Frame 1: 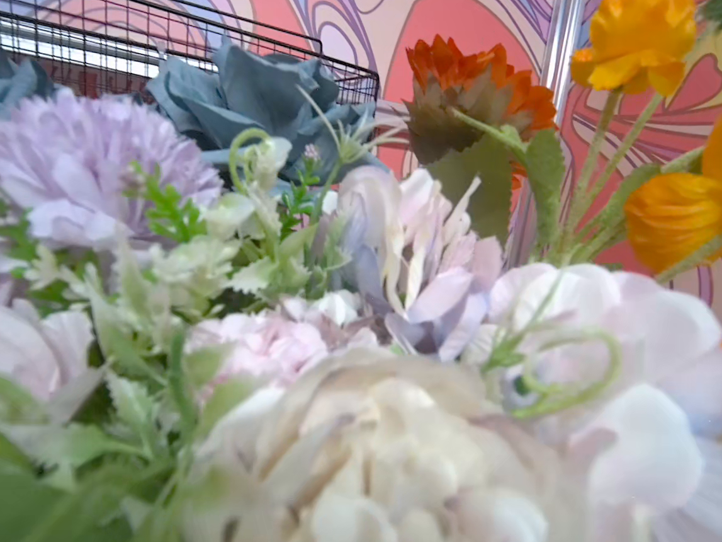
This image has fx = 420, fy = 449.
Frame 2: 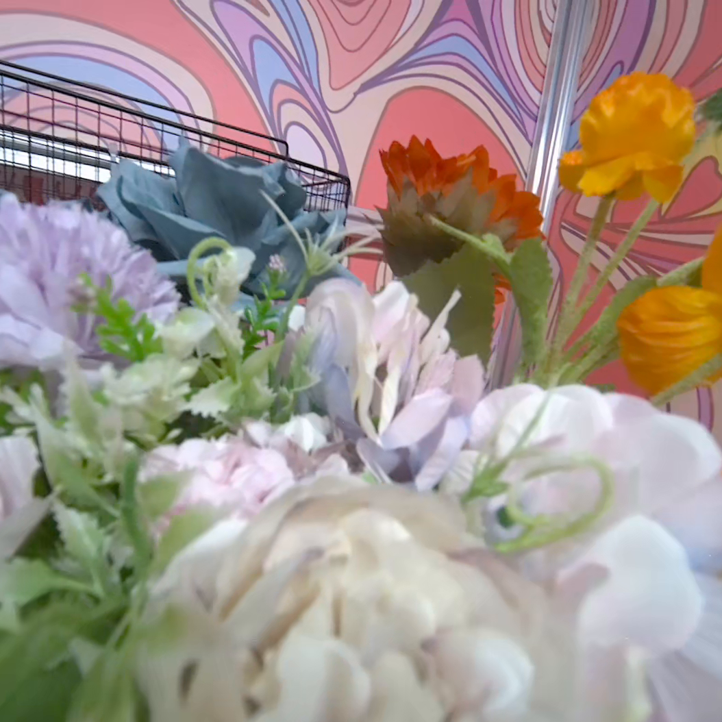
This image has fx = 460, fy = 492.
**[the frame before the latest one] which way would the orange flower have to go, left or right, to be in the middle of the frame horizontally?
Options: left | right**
left

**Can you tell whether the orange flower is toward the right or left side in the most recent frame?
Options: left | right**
right

